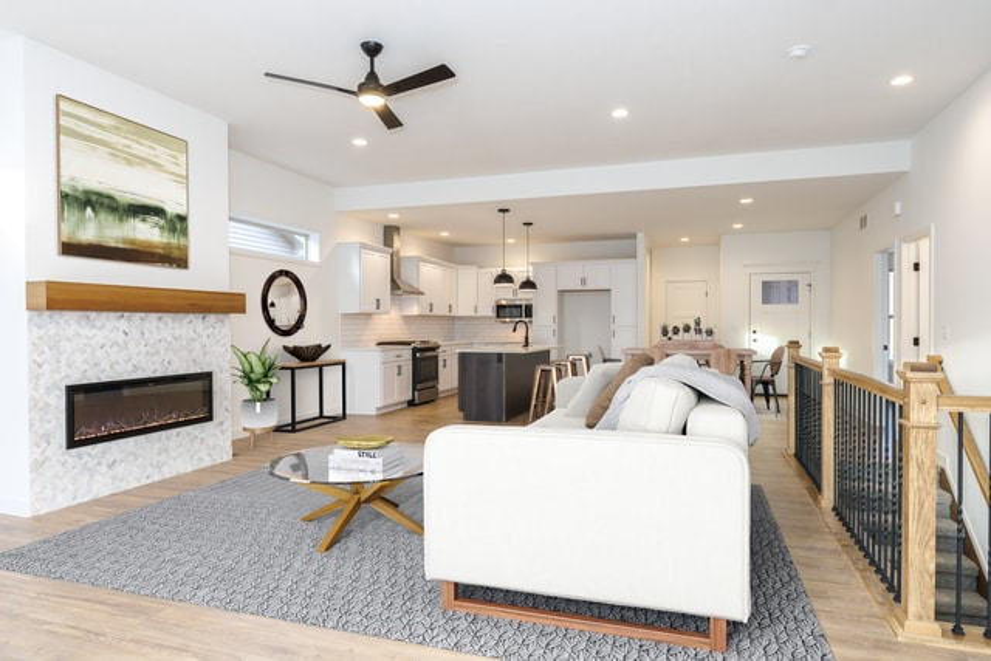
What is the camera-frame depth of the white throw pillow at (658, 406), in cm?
235.4
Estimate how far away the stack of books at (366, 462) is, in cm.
310.2
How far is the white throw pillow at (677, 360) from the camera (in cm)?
348.2
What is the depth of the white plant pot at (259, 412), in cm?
549.6
